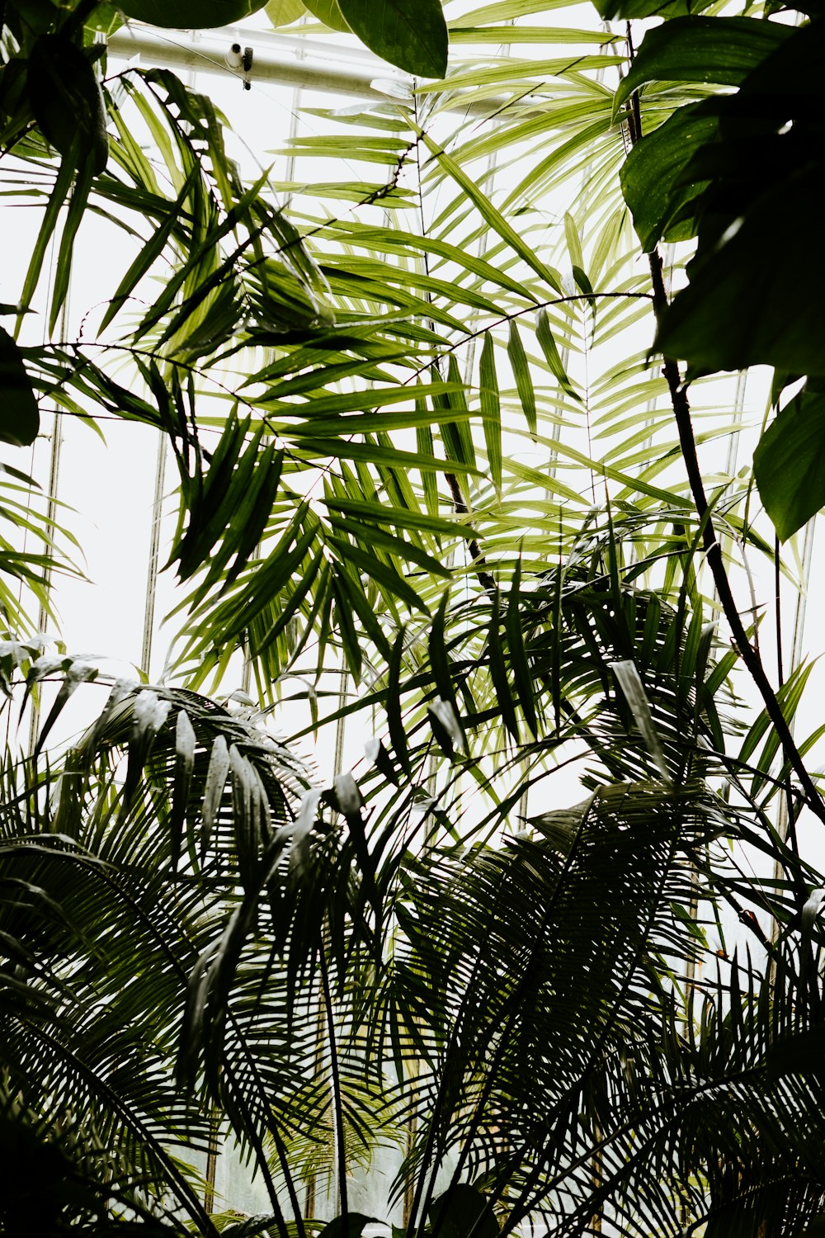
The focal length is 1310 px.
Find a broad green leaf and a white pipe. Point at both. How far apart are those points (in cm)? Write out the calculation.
Broad green leaf: at (701, 52), depth ≈ 183.5 cm
White pipe: at (264, 61), depth ≈ 471.0 cm
Offset across the image ≈ 152.8 cm
Depth offset = 471.0 - 183.5 = 287.5 cm
Total distance = sqrt(offset across the image^2 + depth offset^2) = sqrt(152.8^2 + 287.5^2) = 325.6 cm
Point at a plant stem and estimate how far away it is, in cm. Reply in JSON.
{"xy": [336, 1096], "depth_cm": 271.7}
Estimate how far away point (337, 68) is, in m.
4.771
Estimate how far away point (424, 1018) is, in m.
2.652
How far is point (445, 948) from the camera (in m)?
2.663
